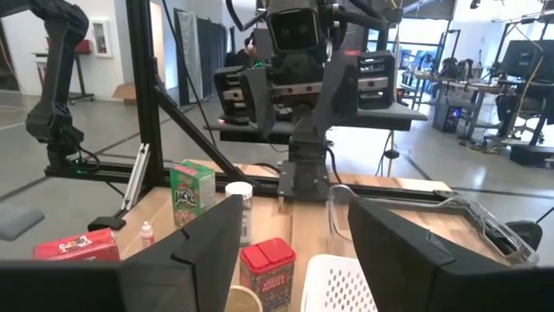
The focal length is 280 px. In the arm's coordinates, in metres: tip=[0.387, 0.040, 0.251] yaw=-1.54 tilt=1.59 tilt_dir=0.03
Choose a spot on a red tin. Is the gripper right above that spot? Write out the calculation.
Red tin: at (266, 270)
Going straight down, the gripper lands: below the image
Gap right in the image ≈ -0.009 m
Gap up in the image ≈ 0.176 m
Image right, in the arm's axes = (cos(yaw), sin(yaw)) = (cos(-1.54), sin(-1.54)) = (0.031, -1.000)
Image up, in the arm's axes = (-sin(yaw), cos(yaw)) = (1.000, 0.031)
Move = gap right * image right + gap up * image up = -0.009 * (0.031, -1.000) + 0.176 * (1.000, 0.031) = (0.176, 0.014) m
Goal = tip + move = (0.387, 0.040) + (0.176, 0.014) = (0.563, 0.054) m
Distance to move = sqrt(0.176^2 + 0.014^2) = 0.177 m
Lined up (within 0.02 m)? 0.177 >= 0.02, so no
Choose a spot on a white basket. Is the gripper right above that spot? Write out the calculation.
White basket: at (341, 286)
Going straight down, the gripper lands: below the image
Gap right in the image ≈ 0.090 m
Gap up in the image ≈ 0.188 m
Image right, in the arm's axes = (cos(yaw), sin(yaw)) = (cos(-1.54), sin(-1.54)) = (0.031, -1.000)
Image up, in the arm's axes = (-sin(yaw), cos(yaw)) = (1.000, 0.031)
Move = gap right * image right + gap up * image up = 0.090 * (0.031, -1.000) + 0.188 * (1.000, 0.031) = (0.191, -0.084) m
Goal = tip + move = (0.387, 0.040) + (0.191, -0.084) = (0.578, -0.044) m
Distance to move = sqrt(0.191^2 + (-0.084)^2) = 0.209 m
Lined up (within 0.02 m)? 0.209 >= 0.02, so no
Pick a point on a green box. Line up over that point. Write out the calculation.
Green box: at (191, 197)
Going straight down, the gripper lands: below the image
Gap right in the image ≈ -0.145 m
Gap up in the image ≈ 0.342 m
Image right, in the arm's axes = (cos(yaw), sin(yaw)) = (cos(-1.54), sin(-1.54)) = (0.031, -1.000)
Image up, in the arm's axes = (-sin(yaw), cos(yaw)) = (1.000, 0.031)
Move = gap right * image right + gap up * image up = -0.145 * (0.031, -1.000) + 0.342 * (1.000, 0.031) = (0.338, 0.156) m
Goal = tip + move = (0.387, 0.040) + (0.338, 0.156) = (0.725, 0.196) m
Distance to move = sqrt(0.338^2 + 0.156^2) = 0.372 m
Lined up before the move (within 0.02 m)? 0.372 >= 0.02, so no
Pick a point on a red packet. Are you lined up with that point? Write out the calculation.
Red packet: at (78, 247)
Going straight down, the gripper lands: below the image
Gap right in the image ≈ -0.210 m
Gap up in the image ≈ 0.149 m
Image right, in the arm's axes = (cos(yaw), sin(yaw)) = (cos(-1.54), sin(-1.54)) = (0.031, -1.000)
Image up, in the arm's axes = (-sin(yaw), cos(yaw)) = (1.000, 0.031)
Move = gap right * image right + gap up * image up = -0.210 * (0.031, -1.000) + 0.149 * (1.000, 0.031) = (0.142, 0.215) m
Goal = tip + move = (0.387, 0.040) + (0.142, 0.215) = (0.529, 0.255) m
Distance to move = sqrt(0.142^2 + 0.215^2) = 0.258 m
Lined up (within 0.02 m)? 0.258 >= 0.02, so no
